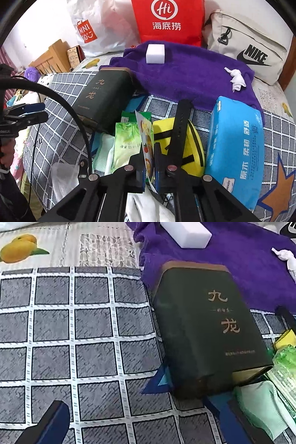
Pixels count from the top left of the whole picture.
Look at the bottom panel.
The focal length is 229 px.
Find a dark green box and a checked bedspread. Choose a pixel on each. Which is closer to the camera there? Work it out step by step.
Dark green box: at (208, 327), depth ≈ 17.7 cm
Checked bedspread: at (37, 353), depth ≈ 20.0 cm
Comparison: 17.7 < 20.0
Answer: dark green box
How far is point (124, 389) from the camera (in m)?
0.199
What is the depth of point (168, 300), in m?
0.202
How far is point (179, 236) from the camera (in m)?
0.313
